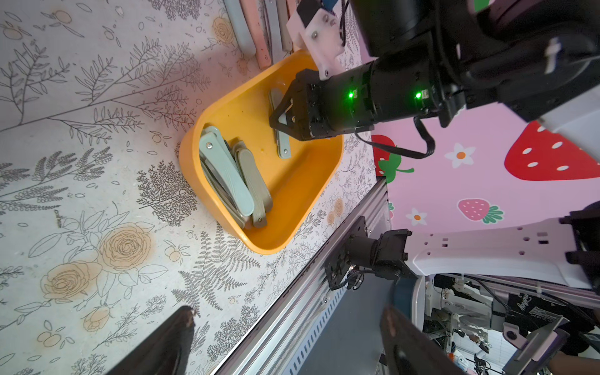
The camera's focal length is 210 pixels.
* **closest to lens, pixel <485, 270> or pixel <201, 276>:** pixel <201, 276>
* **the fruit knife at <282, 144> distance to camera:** 33 cm
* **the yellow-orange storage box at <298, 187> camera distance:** 32 cm
